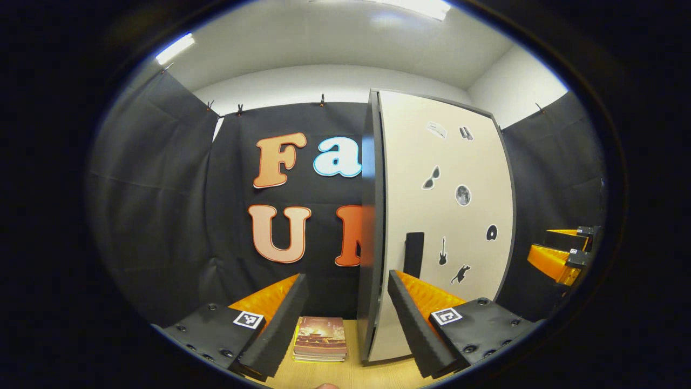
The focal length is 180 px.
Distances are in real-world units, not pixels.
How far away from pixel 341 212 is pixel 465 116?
612 mm

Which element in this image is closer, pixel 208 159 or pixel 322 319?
pixel 322 319

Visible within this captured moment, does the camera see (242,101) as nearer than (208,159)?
No

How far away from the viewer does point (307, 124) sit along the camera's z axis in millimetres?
870

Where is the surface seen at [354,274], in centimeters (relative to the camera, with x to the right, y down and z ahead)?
(4.2, 40.1, 70.1)

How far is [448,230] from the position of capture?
278mm

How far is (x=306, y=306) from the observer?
679 millimetres

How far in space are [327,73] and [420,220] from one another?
77.55 inches

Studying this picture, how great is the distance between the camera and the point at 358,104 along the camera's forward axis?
917mm

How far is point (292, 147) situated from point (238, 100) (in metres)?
0.990

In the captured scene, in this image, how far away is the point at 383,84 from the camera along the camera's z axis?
149.3 cm

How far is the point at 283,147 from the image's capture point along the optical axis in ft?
2.736

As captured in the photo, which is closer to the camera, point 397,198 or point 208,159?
point 397,198

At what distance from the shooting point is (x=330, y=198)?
2.501 feet

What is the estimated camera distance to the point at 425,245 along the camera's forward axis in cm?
27.7

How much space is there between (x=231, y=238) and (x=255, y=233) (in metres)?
0.160

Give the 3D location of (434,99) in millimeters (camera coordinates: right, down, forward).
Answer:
(233, -284, 337)

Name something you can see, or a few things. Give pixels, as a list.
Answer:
- reddish-brown book [321,337]
